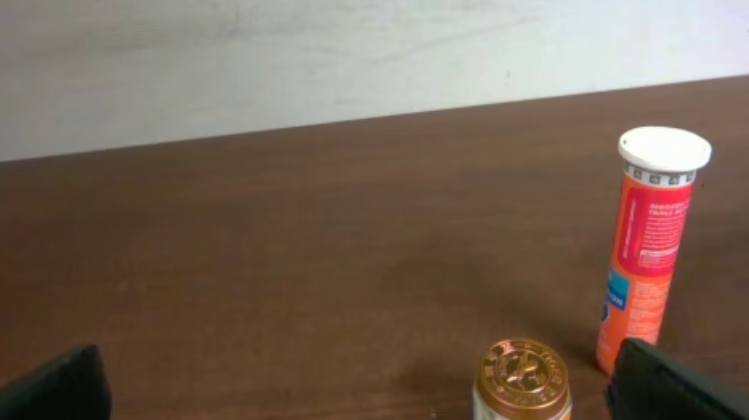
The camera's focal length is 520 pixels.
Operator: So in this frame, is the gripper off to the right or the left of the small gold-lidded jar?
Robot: left
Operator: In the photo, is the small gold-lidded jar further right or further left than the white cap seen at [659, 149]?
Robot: left
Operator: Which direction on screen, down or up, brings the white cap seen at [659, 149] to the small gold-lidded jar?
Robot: down
